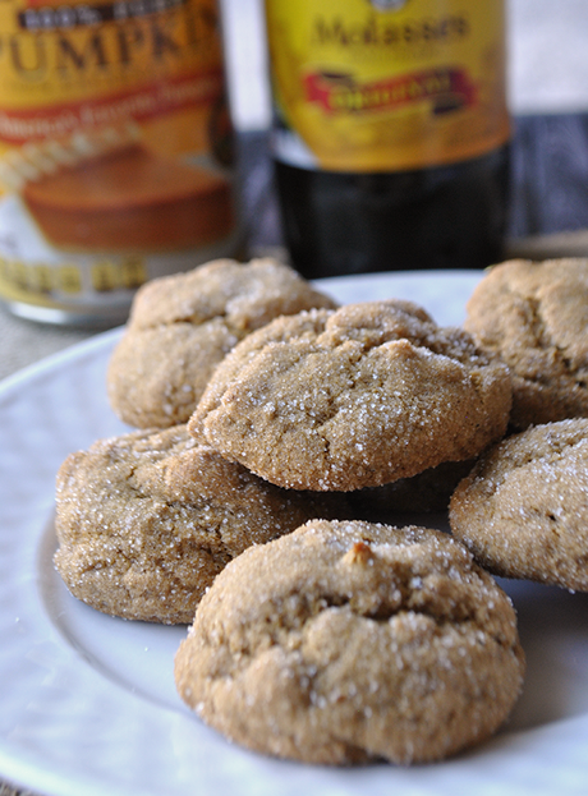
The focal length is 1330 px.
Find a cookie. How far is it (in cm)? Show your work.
Pixel: (354, 647)
Opposite edges: (178, 652), (518, 644)
Span in the image = √((518 − 178)² + (652 − 644)²) = 340 px
True span ≈ 5.5 cm
Distance = focal length × true span / span in the image = 1330 × 5.5 / 340 = 21.5 cm
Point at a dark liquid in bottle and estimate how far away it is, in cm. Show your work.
Pixel: (395, 217)
Opposite edges: (283, 225), (505, 210)
Span in the image = √((505 − 283)² + (225 − 210)²) = 223 px
True span ≈ 6.3 cm
Distance = focal length × true span / span in the image = 1330 × 6.3 / 223 = 37.6 cm
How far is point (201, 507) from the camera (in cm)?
24.7
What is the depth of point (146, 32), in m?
0.338
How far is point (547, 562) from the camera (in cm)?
22.8
